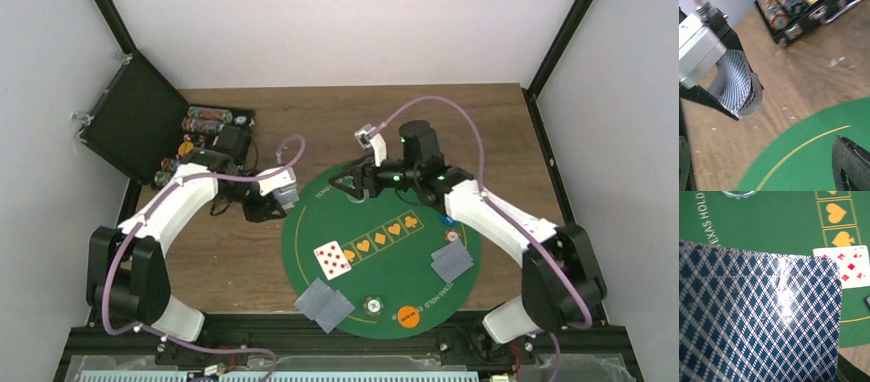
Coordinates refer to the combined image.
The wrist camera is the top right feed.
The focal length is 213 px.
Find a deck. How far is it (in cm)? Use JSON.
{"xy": [736, 83], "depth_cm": 20.7}
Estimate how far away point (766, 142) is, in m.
0.35
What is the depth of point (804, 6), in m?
0.44
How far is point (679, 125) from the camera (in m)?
0.50
